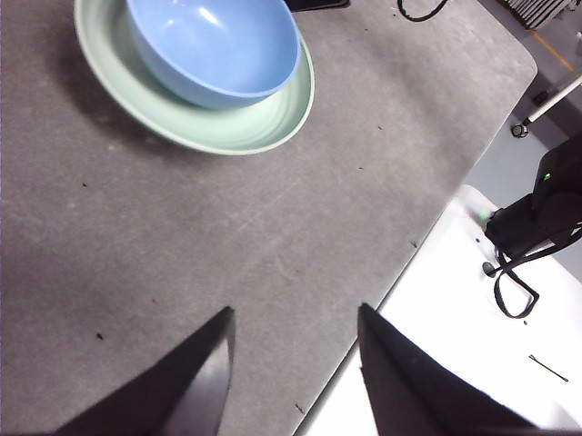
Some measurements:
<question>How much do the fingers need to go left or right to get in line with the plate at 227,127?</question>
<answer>Approximately 2.8 inches to the left.</answer>
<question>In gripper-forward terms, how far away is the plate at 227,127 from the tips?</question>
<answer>Approx. 12.4 inches.</answer>
